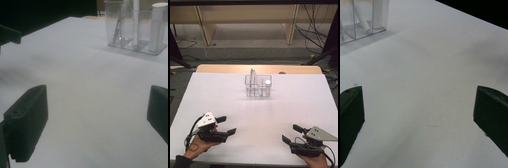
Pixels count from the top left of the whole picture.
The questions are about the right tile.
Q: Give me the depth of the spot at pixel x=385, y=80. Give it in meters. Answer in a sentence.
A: The range from the camera to the spot at pixel x=385, y=80 is 0.221 meters.
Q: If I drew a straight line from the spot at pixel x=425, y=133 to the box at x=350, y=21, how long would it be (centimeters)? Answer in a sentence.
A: The direct distance between the spot at pixel x=425, y=133 and the box at x=350, y=21 works out to 21.7 centimeters.
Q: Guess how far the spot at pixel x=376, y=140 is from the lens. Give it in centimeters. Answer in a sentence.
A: The distance between the lens and the spot at pixel x=376, y=140 is 15.4 centimeters.
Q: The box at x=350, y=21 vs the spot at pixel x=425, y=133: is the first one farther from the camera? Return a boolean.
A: true
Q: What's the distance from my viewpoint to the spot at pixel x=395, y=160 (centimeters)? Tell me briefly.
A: The depth of the spot at pixel x=395, y=160 is 14.5 centimeters.
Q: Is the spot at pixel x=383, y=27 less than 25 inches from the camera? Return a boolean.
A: true
